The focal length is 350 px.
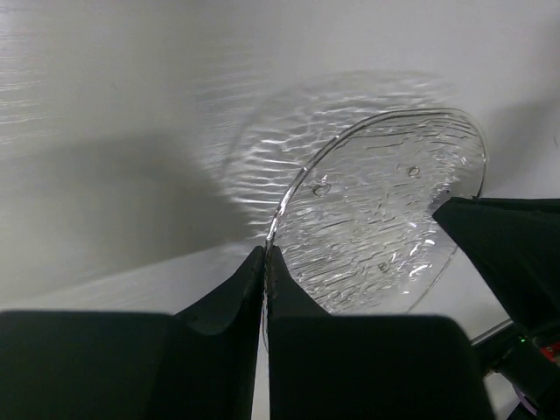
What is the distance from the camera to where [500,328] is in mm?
423

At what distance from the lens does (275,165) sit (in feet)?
0.47

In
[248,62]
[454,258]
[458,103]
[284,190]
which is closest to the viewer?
[248,62]

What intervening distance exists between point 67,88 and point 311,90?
3.28 inches

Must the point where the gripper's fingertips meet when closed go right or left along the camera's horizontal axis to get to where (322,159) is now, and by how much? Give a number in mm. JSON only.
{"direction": "right", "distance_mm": 25}

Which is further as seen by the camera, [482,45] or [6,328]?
[482,45]

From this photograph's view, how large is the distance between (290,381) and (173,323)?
1.3 centimetres

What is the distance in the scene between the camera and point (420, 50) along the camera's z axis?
0.15 meters

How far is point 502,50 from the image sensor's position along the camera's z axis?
17.7cm

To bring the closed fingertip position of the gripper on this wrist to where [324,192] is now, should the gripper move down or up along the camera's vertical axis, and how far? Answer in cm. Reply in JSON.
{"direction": "up", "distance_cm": 2.6}

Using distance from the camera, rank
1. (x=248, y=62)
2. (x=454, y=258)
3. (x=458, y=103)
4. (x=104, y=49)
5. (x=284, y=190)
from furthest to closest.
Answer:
(x=454, y=258)
(x=458, y=103)
(x=284, y=190)
(x=248, y=62)
(x=104, y=49)

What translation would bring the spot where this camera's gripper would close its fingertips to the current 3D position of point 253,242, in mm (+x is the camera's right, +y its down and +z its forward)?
(-6, -3, 11)

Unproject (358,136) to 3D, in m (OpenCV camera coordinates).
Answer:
(0.036, -0.035, 0.156)

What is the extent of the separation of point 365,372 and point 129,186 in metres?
0.11

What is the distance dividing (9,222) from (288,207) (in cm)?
10.3

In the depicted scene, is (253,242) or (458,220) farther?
(458,220)

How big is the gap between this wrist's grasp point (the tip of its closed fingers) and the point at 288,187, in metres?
0.03

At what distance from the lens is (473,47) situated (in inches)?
6.54

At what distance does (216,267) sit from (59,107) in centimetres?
8.8

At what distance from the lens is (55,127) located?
101mm

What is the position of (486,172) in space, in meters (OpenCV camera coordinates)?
(0.138, -0.027, 0.227)

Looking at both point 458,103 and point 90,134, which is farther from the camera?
point 458,103

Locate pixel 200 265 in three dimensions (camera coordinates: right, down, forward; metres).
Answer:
(-0.035, 0.023, 0.152)

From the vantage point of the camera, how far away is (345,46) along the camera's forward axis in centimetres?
13.3

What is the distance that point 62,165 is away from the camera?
107 millimetres

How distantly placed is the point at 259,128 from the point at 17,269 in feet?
0.32

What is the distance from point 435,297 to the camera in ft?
0.94
